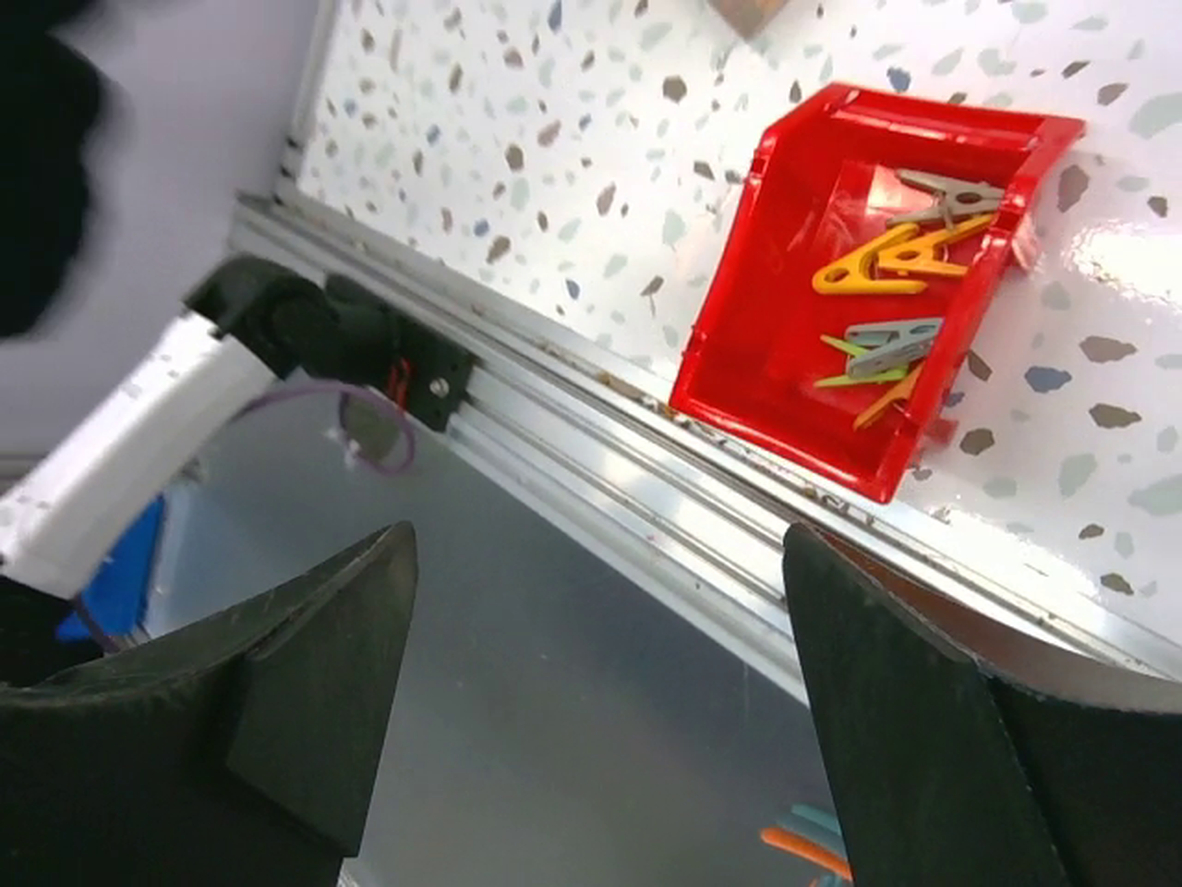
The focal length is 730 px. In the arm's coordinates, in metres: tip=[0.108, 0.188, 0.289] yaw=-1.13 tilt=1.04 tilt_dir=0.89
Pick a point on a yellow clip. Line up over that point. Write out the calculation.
Yellow clip: pixel (846, 276)
Going straight down, the gripper lands at: (880, 500)
Offset right in the image ≈ -0.033 m
Offset up in the image ≈ 0.113 m
Image right, in the arm's axes = (cos(yaw), sin(yaw)) = (cos(-1.13), sin(-1.13)) = (0.427, -0.904)
Image up, in the arm's axes = (-sin(yaw), cos(yaw)) = (0.904, 0.427)
Move = offset right × image right + offset up × image up = -0.033 × (0.427, -0.904) + 0.113 × (0.904, 0.427) = (0.088, 0.078) m
New position = tip + move = (0.108, 0.188) + (0.088, 0.078) = (0.196, 0.266) m
Distance to move = √(0.088² + 0.078²) = 0.118 m
Lined up to begin with (within 0.02 m)? 0.118 ≥ 0.02, so no
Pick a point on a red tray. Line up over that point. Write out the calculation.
Red tray: pixel (822, 193)
Going straight down, the gripper lands at: (880, 500)
Offset right in the image ≈ -0.044 m
Offset up in the image ≈ 0.159 m
Image right, in the arm's axes = (cos(yaw), sin(yaw)) = (cos(-1.13), sin(-1.13)) = (0.427, -0.904)
Image up, in the arm's axes = (-sin(yaw), cos(yaw)) = (0.904, 0.427)
Move = offset right × image right + offset up × image up = -0.044 × (0.427, -0.904) + 0.159 × (0.904, 0.427) = (0.125, 0.108) m
New position = tip + move = (0.108, 0.188) + (0.125, 0.108) = (0.233, 0.296) m
Distance to move = √(0.125² + 0.108²) = 0.165 m
Lined up to begin with (within 0.02 m)? 0.165 ≥ 0.02, so no
